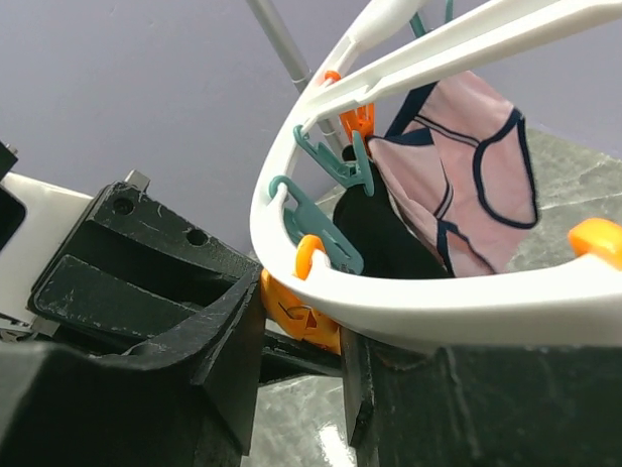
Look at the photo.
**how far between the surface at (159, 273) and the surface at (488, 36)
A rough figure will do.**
6 inches.

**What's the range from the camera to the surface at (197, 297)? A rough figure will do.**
7 inches.

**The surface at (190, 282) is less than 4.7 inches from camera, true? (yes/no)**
No.

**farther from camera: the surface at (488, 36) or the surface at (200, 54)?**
The surface at (200, 54).

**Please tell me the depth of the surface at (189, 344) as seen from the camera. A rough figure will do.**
3 inches.

